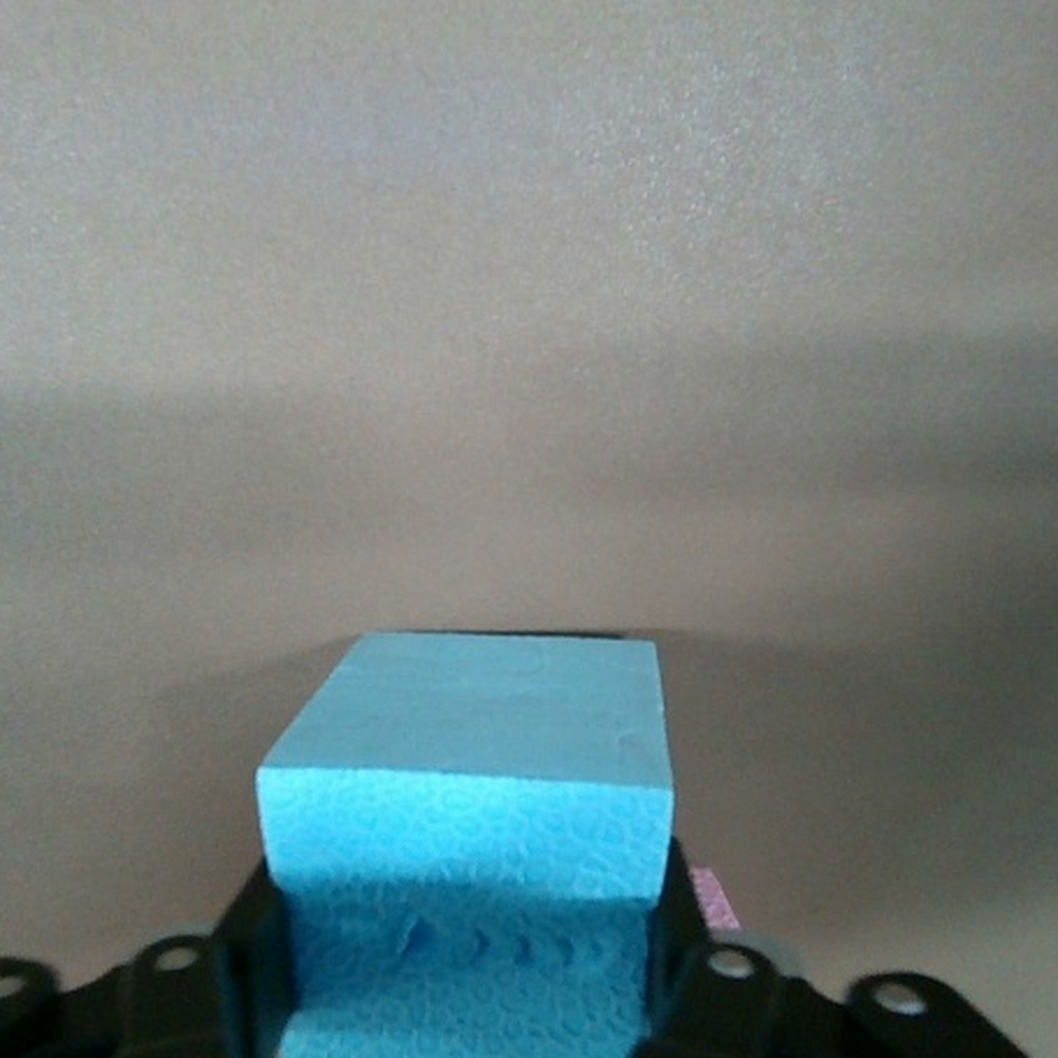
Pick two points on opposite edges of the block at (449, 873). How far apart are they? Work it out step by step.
Real size ≈ 5.8 cm
Edge pixels: (272, 873), (662, 873)
Size in pixels = 662 - 272 = 390 px
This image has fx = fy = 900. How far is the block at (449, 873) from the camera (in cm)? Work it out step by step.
Depth = focal length * real size / size in pixels = 900 * 5.8 / 390 = 13.4 cm
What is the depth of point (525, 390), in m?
0.17
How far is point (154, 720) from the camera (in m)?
0.18
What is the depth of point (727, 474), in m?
0.18
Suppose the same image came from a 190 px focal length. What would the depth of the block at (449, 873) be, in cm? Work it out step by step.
Depth = focal length * real size / size in pixels = 190 * 5.8 / 390 = 2.8 cm
